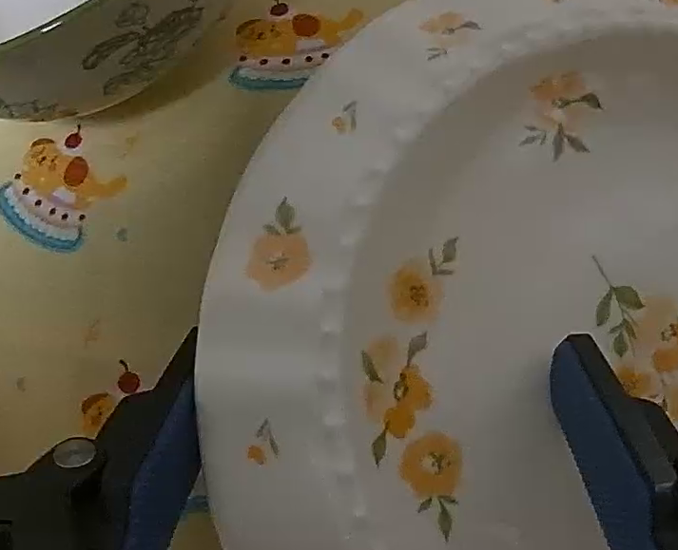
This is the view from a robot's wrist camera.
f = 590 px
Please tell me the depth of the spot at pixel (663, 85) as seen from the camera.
12.6 cm.

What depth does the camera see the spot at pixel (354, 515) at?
9.5 cm.

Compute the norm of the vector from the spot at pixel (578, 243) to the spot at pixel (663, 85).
4.8 cm.

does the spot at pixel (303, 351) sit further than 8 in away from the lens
No.

